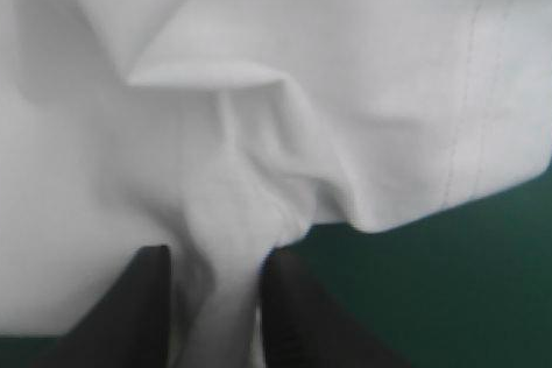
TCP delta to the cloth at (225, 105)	3 millimetres to the right, 37 millimetres up and 13 millimetres forward
